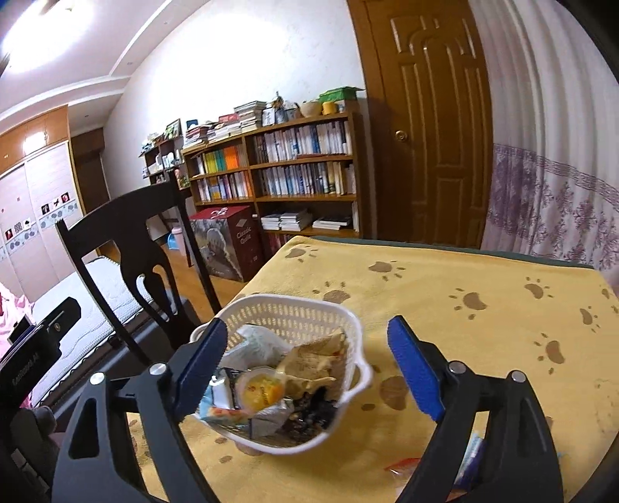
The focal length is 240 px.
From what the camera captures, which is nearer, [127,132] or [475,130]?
[475,130]

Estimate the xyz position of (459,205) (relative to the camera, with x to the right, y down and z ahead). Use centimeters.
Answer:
(101.5, -33.2, 133.7)

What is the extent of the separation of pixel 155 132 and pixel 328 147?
8.147 ft

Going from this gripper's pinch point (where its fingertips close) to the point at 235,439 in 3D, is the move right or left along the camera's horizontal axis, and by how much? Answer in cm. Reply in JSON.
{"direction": "left", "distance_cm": 5.5}

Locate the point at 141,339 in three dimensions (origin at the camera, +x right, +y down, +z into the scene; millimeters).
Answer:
(-824, 421, 913)

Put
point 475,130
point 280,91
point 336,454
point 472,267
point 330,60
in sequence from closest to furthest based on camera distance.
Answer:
point 336,454, point 472,267, point 475,130, point 330,60, point 280,91

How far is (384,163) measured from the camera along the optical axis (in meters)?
1.457

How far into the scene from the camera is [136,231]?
0.540m

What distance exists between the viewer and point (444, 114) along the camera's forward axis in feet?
3.653

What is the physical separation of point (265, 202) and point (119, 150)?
3620mm

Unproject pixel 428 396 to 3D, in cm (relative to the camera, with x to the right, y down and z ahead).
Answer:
(4.3, 5.0, 6.6)

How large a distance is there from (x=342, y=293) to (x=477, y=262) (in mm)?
277

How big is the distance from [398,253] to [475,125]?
1321mm

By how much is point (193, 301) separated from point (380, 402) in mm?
1810

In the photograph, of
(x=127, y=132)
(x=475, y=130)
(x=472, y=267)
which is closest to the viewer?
(x=472, y=267)

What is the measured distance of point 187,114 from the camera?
6.480 feet

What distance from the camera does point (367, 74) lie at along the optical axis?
118.9 centimetres

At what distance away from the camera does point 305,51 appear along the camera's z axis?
49.17 inches

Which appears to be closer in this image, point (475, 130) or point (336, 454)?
point (336, 454)

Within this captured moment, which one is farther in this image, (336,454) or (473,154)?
(473,154)

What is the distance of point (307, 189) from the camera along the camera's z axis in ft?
5.341

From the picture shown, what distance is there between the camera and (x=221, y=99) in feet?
5.647

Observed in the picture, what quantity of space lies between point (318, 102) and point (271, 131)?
42.8 cm

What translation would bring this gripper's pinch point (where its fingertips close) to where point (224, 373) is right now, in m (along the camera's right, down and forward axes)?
(-0.082, 0.080, 0.073)

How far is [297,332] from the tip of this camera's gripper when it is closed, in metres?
0.162

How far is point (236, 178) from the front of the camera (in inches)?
73.83

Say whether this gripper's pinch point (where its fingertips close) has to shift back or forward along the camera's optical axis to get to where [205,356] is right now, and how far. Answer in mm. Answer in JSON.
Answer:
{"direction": "back", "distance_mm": 45}
